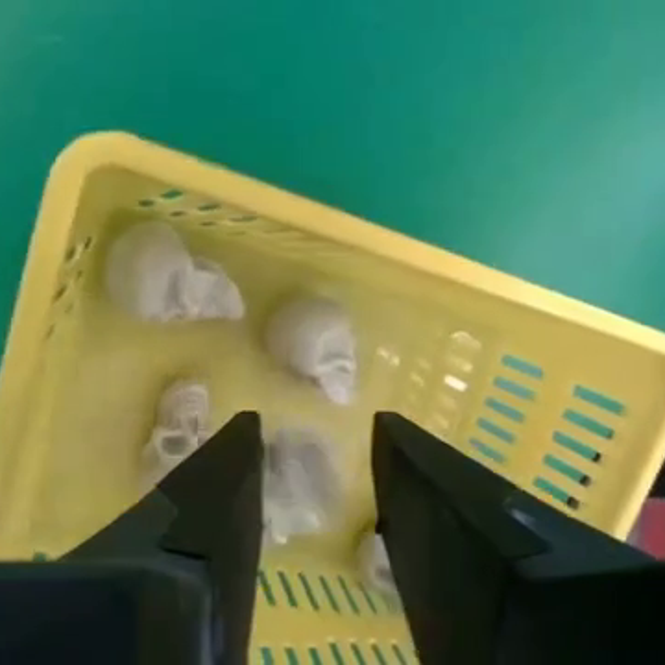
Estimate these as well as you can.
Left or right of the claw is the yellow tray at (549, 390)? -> The yellow tray? right.
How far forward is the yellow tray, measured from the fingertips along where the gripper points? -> Close to 2.2 inches.
